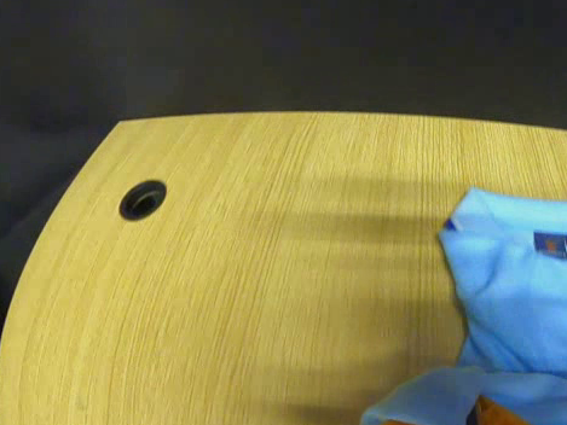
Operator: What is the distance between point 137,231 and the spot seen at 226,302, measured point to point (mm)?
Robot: 147 mm
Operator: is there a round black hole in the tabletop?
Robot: yes, there is
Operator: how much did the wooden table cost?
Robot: i can't tell what the table cost from a photo.
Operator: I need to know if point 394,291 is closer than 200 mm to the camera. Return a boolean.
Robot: false
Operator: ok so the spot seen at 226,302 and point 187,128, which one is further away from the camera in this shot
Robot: point 187,128
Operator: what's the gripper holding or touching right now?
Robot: it looks like it's touching some light blue fabric at the bottom of the photo.
